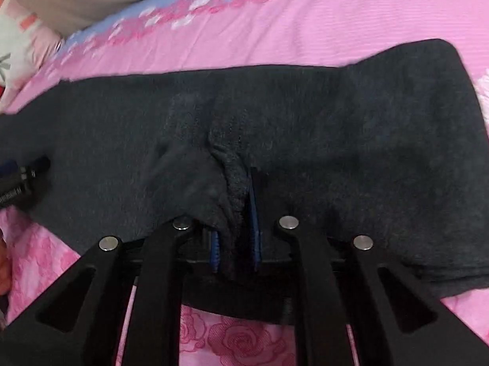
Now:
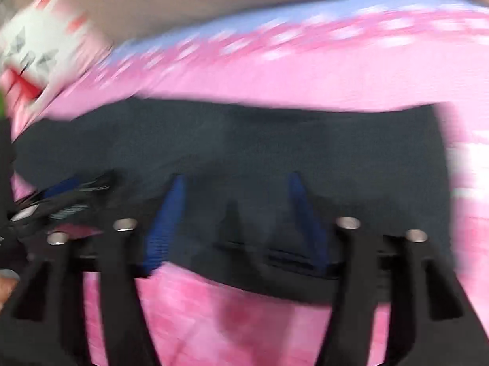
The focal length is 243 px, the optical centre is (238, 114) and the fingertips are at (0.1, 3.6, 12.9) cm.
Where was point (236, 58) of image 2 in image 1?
[155, 30]
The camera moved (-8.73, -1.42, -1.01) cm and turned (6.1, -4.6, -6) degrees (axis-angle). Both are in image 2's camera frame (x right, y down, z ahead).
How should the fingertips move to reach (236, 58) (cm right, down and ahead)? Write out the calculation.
In image 1: (155, 30)
Lens distortion: too large to triangulate
Depth by eye ≈ 35.6 cm
Right of the camera ≈ -0.3 cm
Down from the camera ≈ -8.4 cm
Offset = (right, down, depth) − fingertips = (-0.3, -8.4, 35.6) − (0.1, 3.6, 12.9) = (-0.4, -12.0, 22.7) cm
Between the fingers? no
